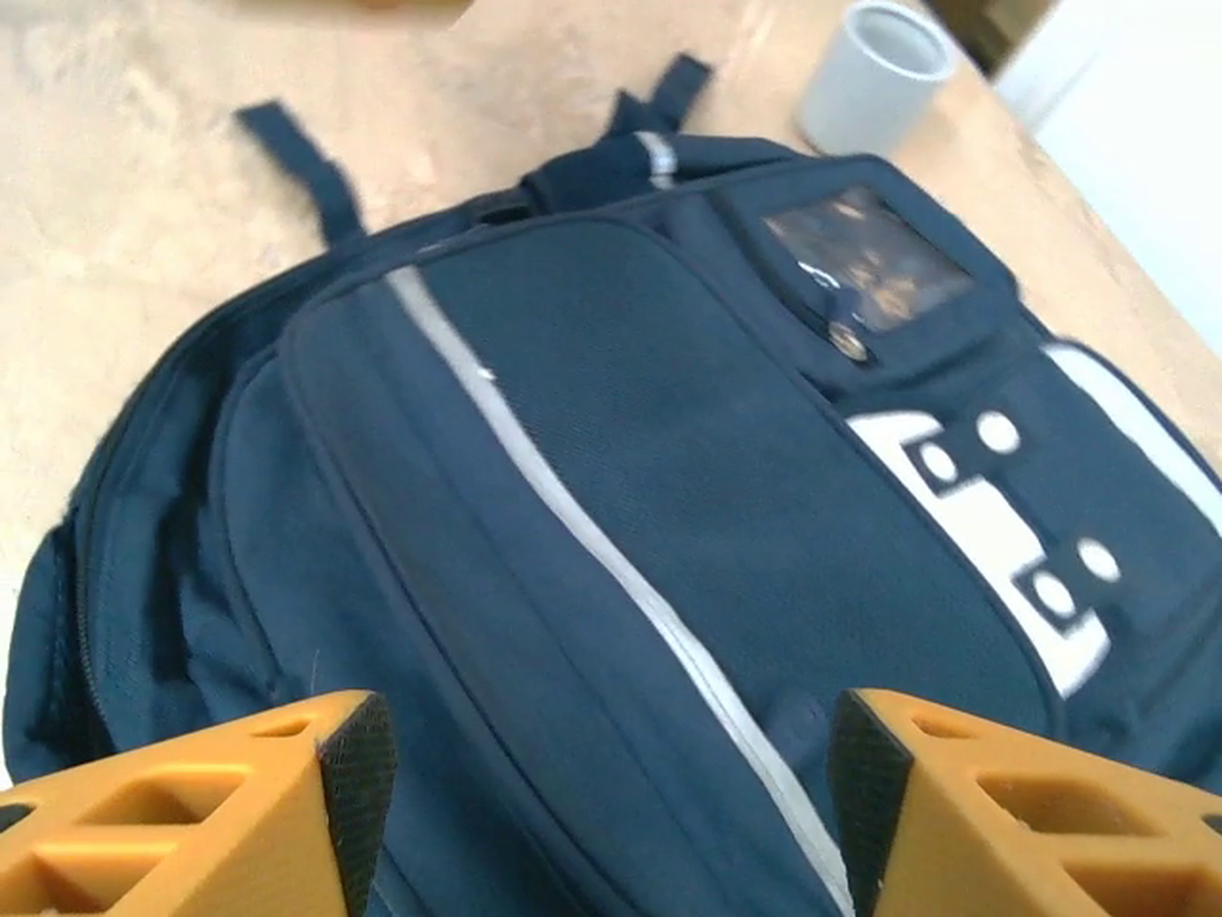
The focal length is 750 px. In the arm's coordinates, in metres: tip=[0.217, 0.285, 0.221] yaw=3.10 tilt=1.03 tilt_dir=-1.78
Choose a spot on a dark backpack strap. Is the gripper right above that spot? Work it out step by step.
Dark backpack strap: at (270, 123)
Spot straight below the gripper: (468, 848)
Error right in the picture ≈ -0.138 m
Error up in the picture ≈ 0.339 m
Picture right, in the arm's axes = (cos(yaw), sin(yaw)) = (cos(3.10), sin(3.10)) = (-0.999, 0.042)
Picture up, in the arm's axes = (-sin(yaw), cos(yaw)) = (-0.042, -0.999)
Move = error right × picture right + error up × picture up = -0.138 × (-0.999, 0.042) + 0.339 × (-0.042, -0.999) = (0.124, -0.344) m
Target = tip + move = (0.217, 0.285) + (0.124, -0.344) = (0.341, -0.059) m
Distance to move = √(0.124² + (-0.344)²) = 0.366 m
Lined up (within 0.02 m)? 0.366 ≥ 0.02, so no
